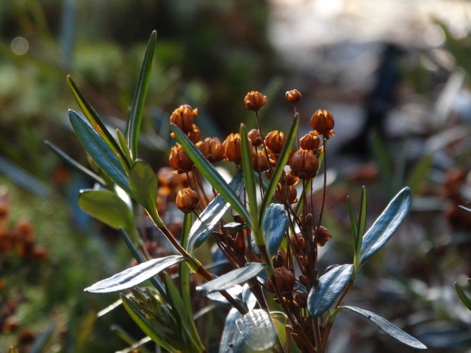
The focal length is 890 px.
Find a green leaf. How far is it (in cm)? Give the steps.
Position in the image: (140, 97)
Edge pixels: (132, 157), (154, 31)
Size in the image = √((154 − 132)² + (157 − 31)²) = 128 px
Actual size ≈ 2.6 cm
Distance from the camera = focal length × actual size / size in the image = 890 × 2.6 / 128 = 18.1 cm
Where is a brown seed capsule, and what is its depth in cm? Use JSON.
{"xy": [304, 164], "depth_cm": 16.5}
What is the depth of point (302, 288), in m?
0.173
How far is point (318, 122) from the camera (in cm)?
16.9
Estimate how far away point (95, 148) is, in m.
0.173
